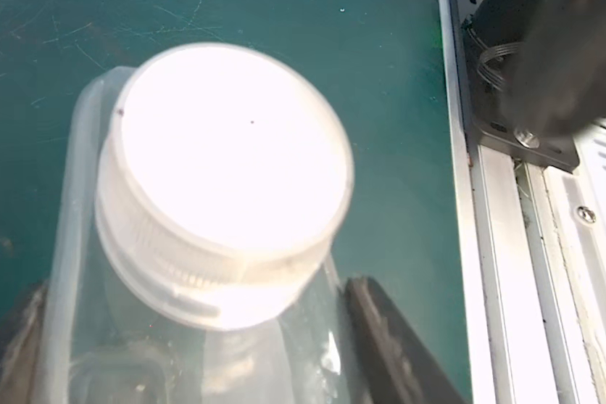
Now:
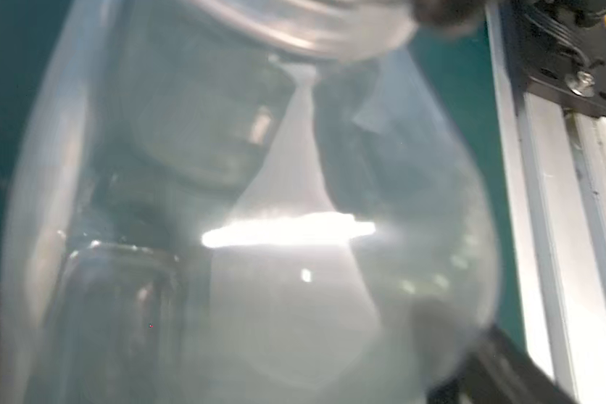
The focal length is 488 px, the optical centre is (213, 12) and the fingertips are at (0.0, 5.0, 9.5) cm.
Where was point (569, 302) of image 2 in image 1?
[512, 341]
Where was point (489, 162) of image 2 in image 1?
[442, 212]
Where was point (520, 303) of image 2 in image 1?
[467, 344]
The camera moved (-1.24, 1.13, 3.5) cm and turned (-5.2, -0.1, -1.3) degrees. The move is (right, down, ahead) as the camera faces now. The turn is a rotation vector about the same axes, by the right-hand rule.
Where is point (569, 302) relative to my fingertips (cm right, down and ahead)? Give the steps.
Same point in image 1: (512, 341)
Lens distortion: small
Corrected for the turn = (512, 341) rotated by (5.2, 0.1, 1.3) degrees = (490, 287)
Parallax in x = 490 - 569 = -79 px
Pixels from centre = 490 - 213 = 277 px
Depth = (focal length × move right - pixels from centre × move ahead) / parallax = (488 × (-1.24) - 277 × 3.5) / (-79) = (-605.12 - 969.5) / (-79) = -1574.62 / (-79) = 19.9 cm
Right of the camera ≈ 14.6 cm
Down from the camera ≈ 11.0 cm
Offset = (right, down, depth) - fingertips = (14.6, 11.0, 19.9) - (0.0, 5.0, 9.5) = (14.6, 6.0, 10.4) cm
Between the fingers? no
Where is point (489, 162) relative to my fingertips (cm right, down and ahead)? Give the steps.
Same point in image 1: (442, 212)
Lens distortion: small
Corrected for the turn = (442, 212) rotated by (5.2, 0.1, 1.3) degrees = (432, 167)
Parallax in x = 432 - 489 = -57 px
Pixels from centre = 432 - 213 = 219 px
Depth = (focal length × move right - pixels from centre × move ahead) / parallax = (488 × (-1.24) - 219 × 3.5) / (-57) = (-605.12 - 766.5) / (-57) = -1371.62 / (-57) = 24.1 cm
Right of the camera ≈ 13.7 cm
Down from the camera ≈ 6.9 cm
Offset = (right, down, depth) - fingertips = (13.7, 6.9, 24.1) - (0.0, 5.0, 9.5) = (13.7, 1.9, 14.6) cm
Between the fingers? no
